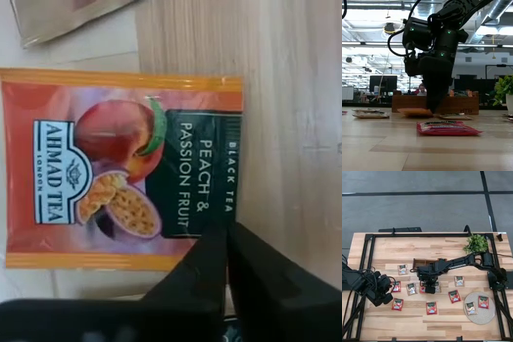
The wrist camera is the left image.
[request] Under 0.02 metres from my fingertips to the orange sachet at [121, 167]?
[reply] no
